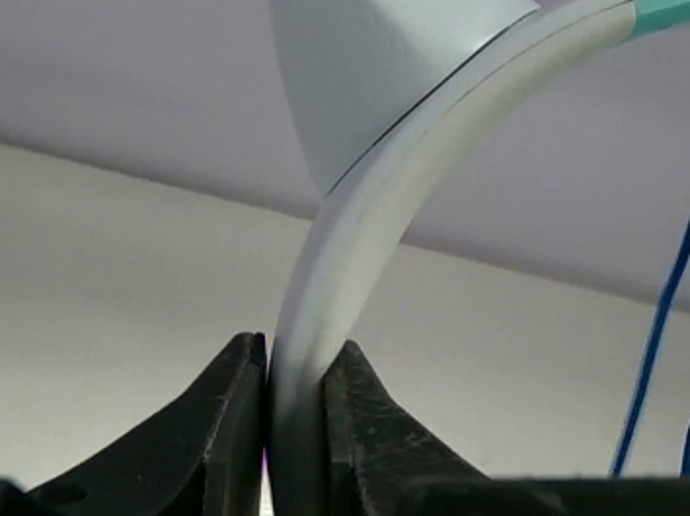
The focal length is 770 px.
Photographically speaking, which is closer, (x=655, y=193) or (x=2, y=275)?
(x=2, y=275)

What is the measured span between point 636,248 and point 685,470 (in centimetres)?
20.8

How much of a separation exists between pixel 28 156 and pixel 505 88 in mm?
529

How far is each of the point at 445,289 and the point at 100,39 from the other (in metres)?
0.36

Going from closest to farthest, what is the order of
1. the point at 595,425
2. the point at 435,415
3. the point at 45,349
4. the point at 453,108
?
the point at 453,108, the point at 45,349, the point at 435,415, the point at 595,425

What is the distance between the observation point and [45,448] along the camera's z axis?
0.48 m

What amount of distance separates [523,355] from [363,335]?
16.2cm

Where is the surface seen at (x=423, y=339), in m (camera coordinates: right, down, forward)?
(0.067, 0.070, 0.653)

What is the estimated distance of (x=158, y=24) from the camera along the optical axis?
1.598ft

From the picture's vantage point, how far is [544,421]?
0.67m

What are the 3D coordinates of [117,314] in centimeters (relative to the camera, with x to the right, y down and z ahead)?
(-16.3, 4.1, 54.4)

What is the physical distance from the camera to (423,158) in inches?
4.69

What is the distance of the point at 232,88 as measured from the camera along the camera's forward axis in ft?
1.76

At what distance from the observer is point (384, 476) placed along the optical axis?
81mm

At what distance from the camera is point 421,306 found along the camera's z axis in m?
0.67

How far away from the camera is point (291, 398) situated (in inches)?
4.79

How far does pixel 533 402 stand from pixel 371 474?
2.038ft

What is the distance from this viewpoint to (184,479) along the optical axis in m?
0.08

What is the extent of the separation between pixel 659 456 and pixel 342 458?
70.4 cm

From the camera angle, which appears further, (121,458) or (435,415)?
(435,415)

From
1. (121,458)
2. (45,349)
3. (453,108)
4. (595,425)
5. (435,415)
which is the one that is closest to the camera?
(121,458)

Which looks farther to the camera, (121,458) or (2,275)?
(2,275)

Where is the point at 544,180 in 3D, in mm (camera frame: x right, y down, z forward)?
(165, -64, 636)
